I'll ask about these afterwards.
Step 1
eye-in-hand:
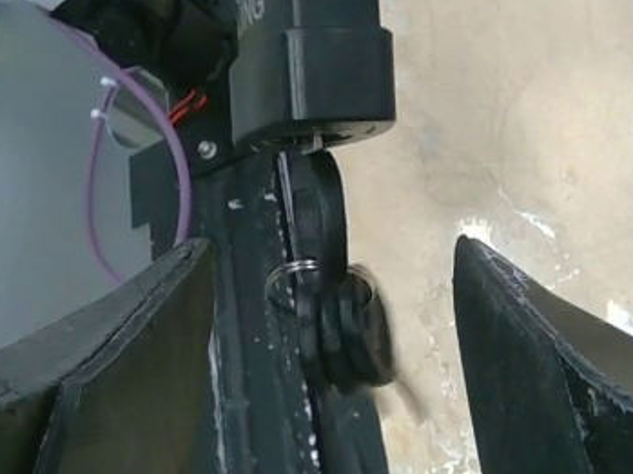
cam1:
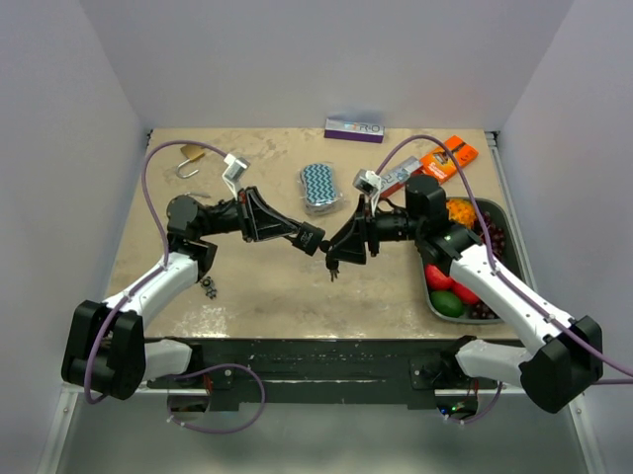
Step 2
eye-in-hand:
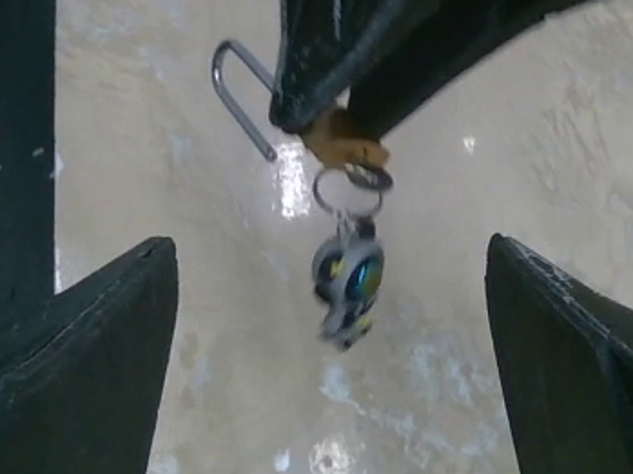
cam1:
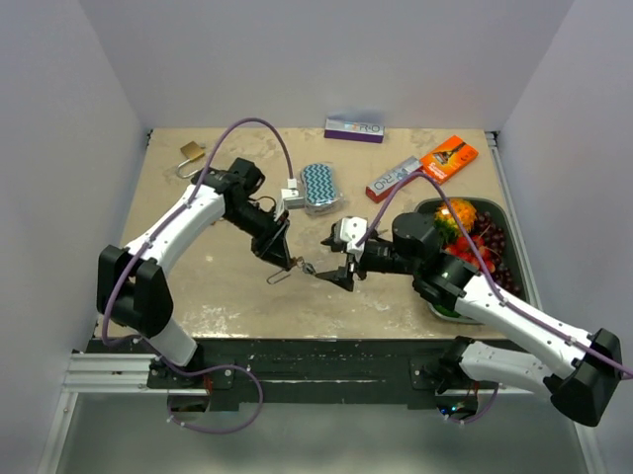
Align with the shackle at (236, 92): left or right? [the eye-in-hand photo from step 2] left
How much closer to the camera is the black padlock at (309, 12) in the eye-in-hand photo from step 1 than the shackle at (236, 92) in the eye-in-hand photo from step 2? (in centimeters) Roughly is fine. 32
